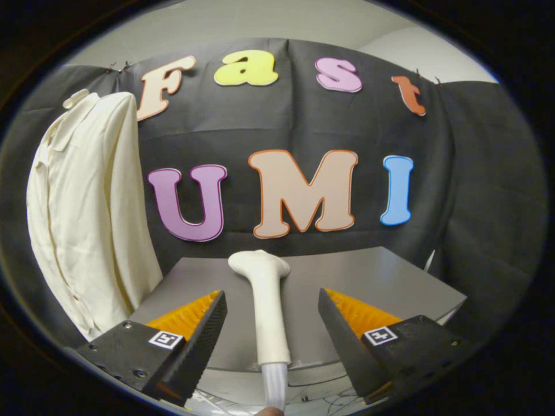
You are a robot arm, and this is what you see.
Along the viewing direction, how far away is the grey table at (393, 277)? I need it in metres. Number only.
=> 0.324
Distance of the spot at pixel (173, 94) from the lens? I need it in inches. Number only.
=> 18.3
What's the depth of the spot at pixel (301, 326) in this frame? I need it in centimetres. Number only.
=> 21.8
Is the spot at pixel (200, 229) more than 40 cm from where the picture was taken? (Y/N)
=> Y
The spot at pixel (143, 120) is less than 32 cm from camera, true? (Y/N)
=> N
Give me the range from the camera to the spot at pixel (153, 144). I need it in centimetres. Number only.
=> 49.5
